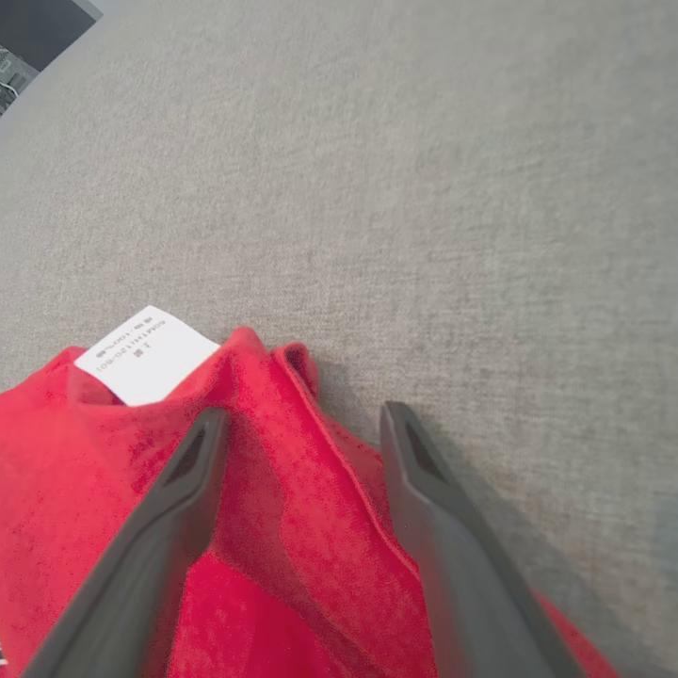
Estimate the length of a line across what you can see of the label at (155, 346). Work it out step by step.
Actual size ≈ 3.1 cm
Endpoints: (110, 388), (182, 322)
Size in the image = √((182 − 110)² + (388 − 322)²) = 98 px
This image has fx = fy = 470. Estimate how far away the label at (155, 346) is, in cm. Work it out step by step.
Distance = focal length × actual size ÷ size in the image = 470 × 3.1 ÷ 98 = 14.9 cm
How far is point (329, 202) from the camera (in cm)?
13.0
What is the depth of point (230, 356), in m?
0.12
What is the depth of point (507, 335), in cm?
9.4
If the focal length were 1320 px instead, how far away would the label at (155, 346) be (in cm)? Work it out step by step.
Distance = focal length × actual size ÷ size in the image = 1320 × 3.1 ÷ 98 = 41.8 cm
